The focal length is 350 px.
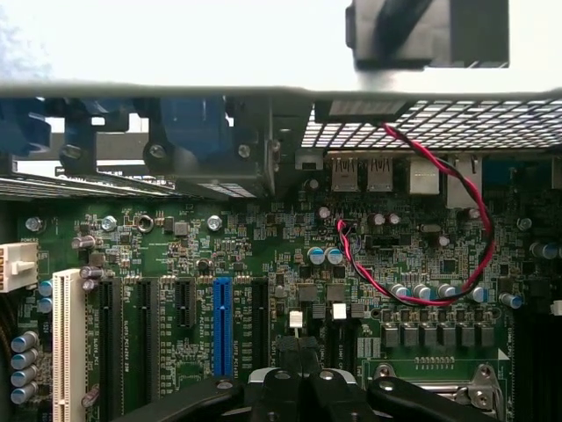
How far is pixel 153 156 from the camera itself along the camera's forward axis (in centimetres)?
8.1

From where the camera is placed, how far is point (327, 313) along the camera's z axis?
0.618 ft

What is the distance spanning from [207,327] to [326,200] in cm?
9.7

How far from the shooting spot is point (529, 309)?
185 millimetres

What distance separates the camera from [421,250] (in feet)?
0.63

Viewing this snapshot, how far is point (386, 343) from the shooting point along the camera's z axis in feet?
0.60

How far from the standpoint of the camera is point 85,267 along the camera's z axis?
18.1 centimetres

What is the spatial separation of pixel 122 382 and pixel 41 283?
7.0cm

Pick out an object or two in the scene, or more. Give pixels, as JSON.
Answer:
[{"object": "perforated metal grille", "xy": [440, 122]}, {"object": "twisted red-and-black wire", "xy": [429, 302]}]

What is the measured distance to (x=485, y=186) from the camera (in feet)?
0.63

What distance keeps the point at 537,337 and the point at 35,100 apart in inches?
9.66

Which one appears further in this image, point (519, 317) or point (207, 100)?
point (519, 317)

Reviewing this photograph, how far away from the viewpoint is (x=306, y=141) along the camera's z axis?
146mm

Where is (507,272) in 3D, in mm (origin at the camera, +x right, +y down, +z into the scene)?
(127, 32, 191)

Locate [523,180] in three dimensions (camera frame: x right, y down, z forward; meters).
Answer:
(0.136, -0.019, 0.191)

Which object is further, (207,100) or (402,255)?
(402,255)

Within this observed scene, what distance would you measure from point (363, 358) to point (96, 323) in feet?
0.50

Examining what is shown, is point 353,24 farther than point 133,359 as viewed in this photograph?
No
